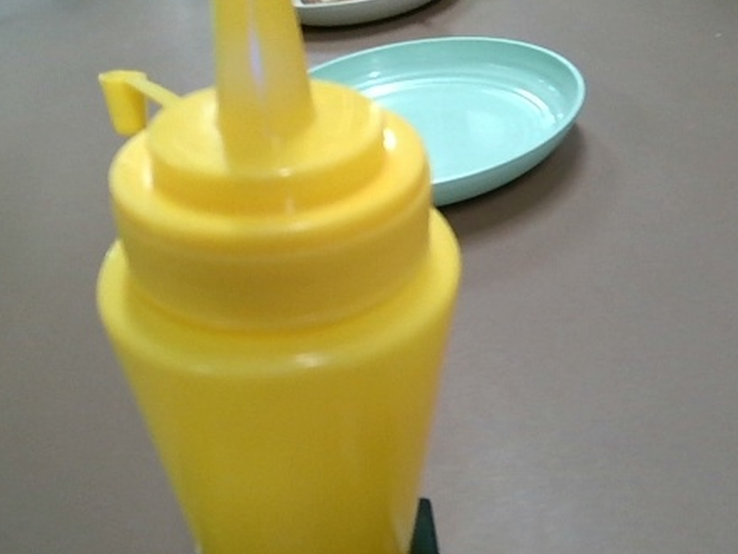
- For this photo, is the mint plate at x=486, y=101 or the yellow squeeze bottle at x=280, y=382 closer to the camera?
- the yellow squeeze bottle
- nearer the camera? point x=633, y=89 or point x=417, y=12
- point x=633, y=89
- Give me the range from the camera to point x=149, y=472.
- 23.3cm
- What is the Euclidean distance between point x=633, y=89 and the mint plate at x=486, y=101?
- 9.3cm
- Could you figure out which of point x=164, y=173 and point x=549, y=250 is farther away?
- point x=549, y=250
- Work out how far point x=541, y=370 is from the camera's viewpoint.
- 23.8cm
